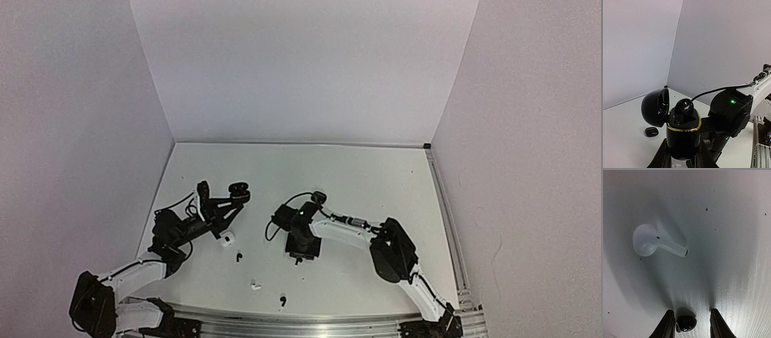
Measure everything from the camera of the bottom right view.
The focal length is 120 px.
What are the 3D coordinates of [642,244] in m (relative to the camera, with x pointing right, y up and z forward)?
(-0.027, 0.005, 0.069)

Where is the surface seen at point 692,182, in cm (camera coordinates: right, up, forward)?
(0.3, 3.8, 5.7)

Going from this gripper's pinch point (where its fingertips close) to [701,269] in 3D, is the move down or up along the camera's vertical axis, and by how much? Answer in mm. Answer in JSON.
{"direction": "up", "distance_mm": 42}

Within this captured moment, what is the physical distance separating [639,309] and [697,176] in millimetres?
119

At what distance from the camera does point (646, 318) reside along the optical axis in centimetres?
10.9

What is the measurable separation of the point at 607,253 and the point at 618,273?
0.060ft

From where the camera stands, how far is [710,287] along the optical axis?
8.4 cm

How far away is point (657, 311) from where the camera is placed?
101 mm

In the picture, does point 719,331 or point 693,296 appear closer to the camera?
point 719,331

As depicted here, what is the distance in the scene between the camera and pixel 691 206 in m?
0.062

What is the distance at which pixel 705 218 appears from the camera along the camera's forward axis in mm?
64

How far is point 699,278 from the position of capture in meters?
0.081

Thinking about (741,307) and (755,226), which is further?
(741,307)

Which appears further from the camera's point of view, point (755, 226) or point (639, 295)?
point (639, 295)

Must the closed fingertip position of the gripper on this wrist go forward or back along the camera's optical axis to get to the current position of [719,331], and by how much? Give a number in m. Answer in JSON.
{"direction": "back", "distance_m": 0.029}

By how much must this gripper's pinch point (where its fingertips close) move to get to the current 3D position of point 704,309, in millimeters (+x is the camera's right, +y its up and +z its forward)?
(10, 5, 1)

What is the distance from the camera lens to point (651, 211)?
6.5cm

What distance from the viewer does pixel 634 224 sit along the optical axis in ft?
0.227

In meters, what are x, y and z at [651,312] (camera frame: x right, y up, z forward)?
(-0.034, -0.055, 0.103)

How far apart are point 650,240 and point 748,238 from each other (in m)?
0.059

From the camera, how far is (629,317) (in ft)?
0.371

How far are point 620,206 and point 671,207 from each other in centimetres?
3.4

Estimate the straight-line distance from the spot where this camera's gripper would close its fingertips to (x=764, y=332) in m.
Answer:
0.112
